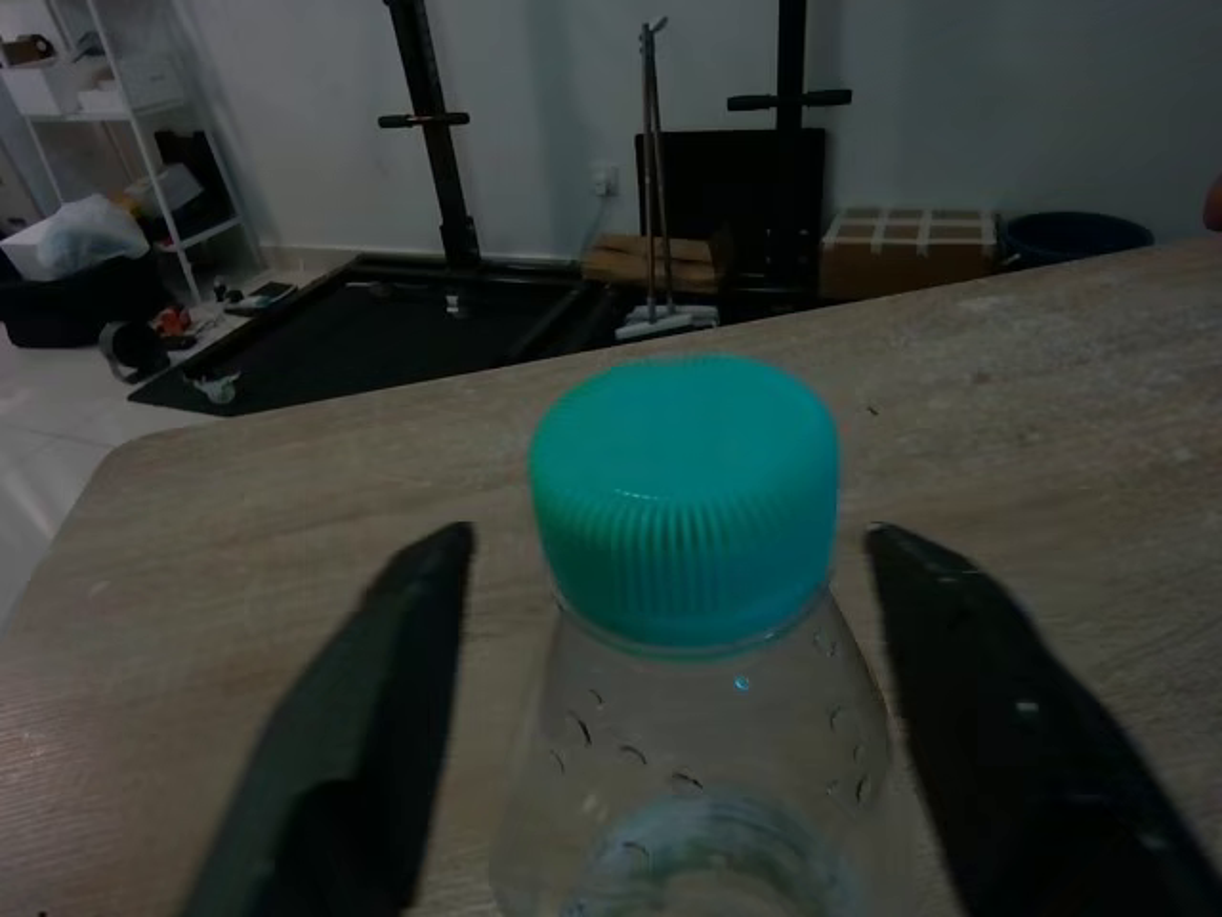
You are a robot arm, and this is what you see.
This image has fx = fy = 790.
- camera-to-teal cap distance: 7.1 centimetres
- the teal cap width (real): 2.8 centimetres
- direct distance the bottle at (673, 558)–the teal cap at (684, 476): 0.8 centimetres
